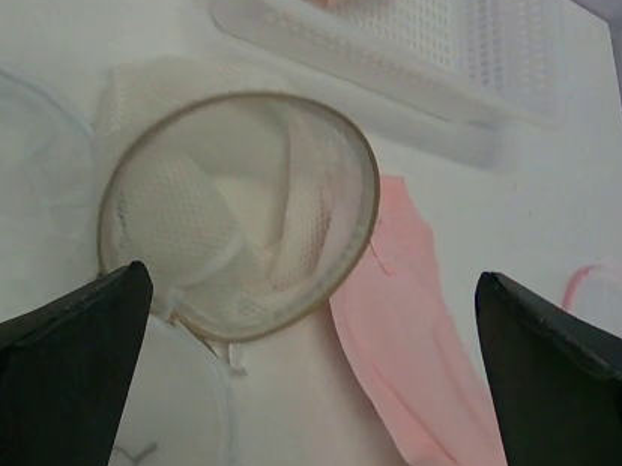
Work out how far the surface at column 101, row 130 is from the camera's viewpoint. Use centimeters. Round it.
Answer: 36
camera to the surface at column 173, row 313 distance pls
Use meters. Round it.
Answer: 0.37
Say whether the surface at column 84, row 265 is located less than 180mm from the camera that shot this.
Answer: no
